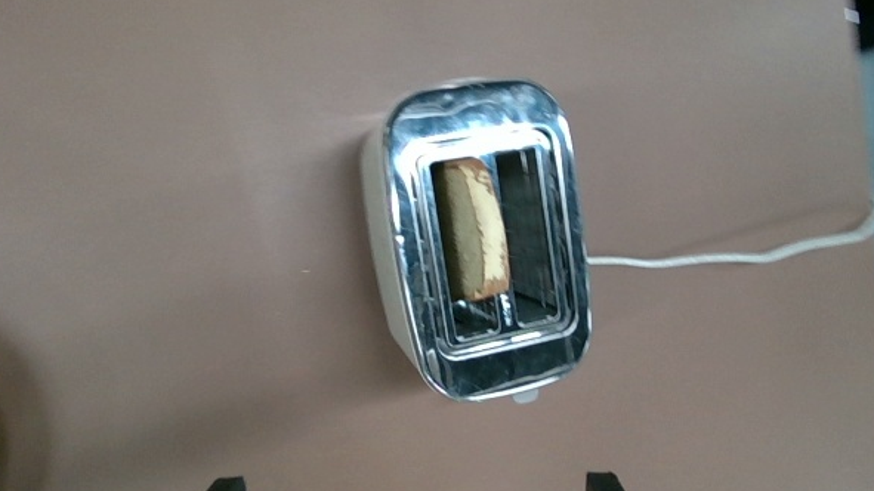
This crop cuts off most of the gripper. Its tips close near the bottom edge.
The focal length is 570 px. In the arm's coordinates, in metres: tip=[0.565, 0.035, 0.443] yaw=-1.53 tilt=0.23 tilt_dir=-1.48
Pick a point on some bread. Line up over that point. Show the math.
Bread: at (468, 203)
Going straight down, the gripper lands at: (344, 291)
Error right in the picture ≈ 0.080 m
Error up in the picture ≈ 0.085 m
Picture right, in the arm's axes = (cos(yaw), sin(yaw)) = (cos(-1.53), sin(-1.53)) = (0.041, -0.999)
Picture up, in the arm's axes = (-sin(yaw), cos(yaw)) = (0.999, 0.041)
Move = error right × picture right + error up × picture up = 0.080 × (0.041, -0.999) + 0.085 × (0.999, 0.041) = (0.088, -0.076) m
New position = tip + move = (0.565, 0.035) + (0.088, -0.076) = (0.653, -0.041) m
Distance to move = √(0.088² + (-0.076)²) = 0.116 m
Lined up before the move (within 0.02 m)? 0.116 ≥ 0.02, so no
